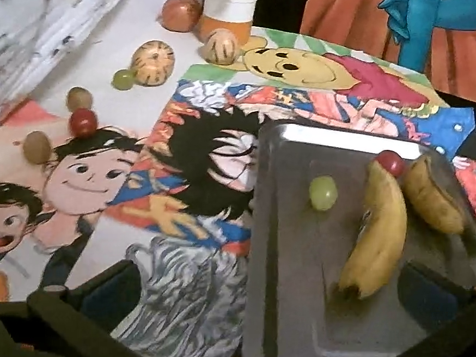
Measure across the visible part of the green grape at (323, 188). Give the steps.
Physical size ~ 2.8 cm
Edge pixels: (323, 176), (323, 211)
Size in pixels = 211 - 176 = 35 px
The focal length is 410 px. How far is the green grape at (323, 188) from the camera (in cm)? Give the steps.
Depth = focal length * physical size / size in pixels = 410 * 2.8 / 35 = 32.8 cm
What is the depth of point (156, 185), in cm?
31.6
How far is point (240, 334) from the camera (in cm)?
22.1
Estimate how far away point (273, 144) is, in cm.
39.5
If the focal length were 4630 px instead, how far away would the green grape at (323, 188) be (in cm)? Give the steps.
Depth = focal length * physical size / size in pixels = 4630 * 2.8 / 35 = 370.4 cm
